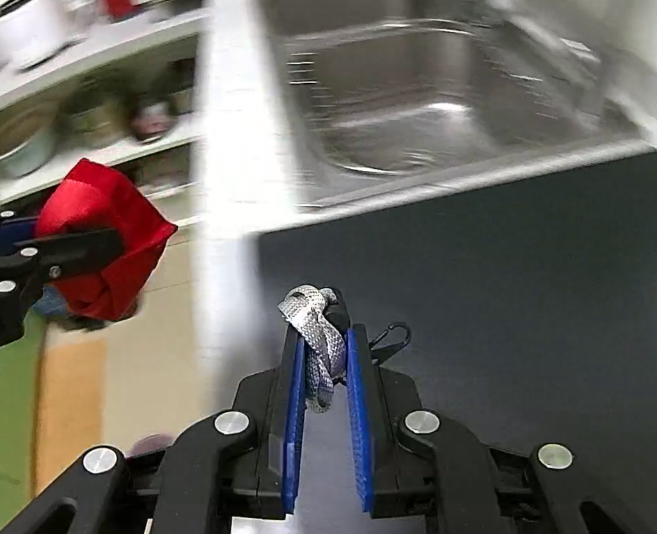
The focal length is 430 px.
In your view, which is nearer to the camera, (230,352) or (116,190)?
(116,190)

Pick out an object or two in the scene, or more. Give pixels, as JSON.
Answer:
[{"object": "small black metal clip", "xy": [392, 340]}]

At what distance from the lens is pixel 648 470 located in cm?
19.6

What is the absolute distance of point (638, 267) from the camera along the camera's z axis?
28.3 cm

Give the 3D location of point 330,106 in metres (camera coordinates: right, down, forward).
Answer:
(0.004, -0.244, 0.621)

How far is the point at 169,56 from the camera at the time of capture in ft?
3.87

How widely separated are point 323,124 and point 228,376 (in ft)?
0.96

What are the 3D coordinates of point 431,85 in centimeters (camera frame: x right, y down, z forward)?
(16.6, -28.8, 62.7)

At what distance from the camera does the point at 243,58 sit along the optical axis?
54.7 cm

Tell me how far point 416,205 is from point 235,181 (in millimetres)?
170

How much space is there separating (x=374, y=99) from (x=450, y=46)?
0.490 ft

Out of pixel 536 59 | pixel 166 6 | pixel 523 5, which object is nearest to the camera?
pixel 536 59

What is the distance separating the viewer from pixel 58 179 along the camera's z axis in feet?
3.70

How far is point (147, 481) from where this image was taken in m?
0.07

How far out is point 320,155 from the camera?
0.41 meters

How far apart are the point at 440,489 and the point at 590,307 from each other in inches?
10.81

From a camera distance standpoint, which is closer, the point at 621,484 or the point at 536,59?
the point at 621,484

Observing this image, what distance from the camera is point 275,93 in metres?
0.48
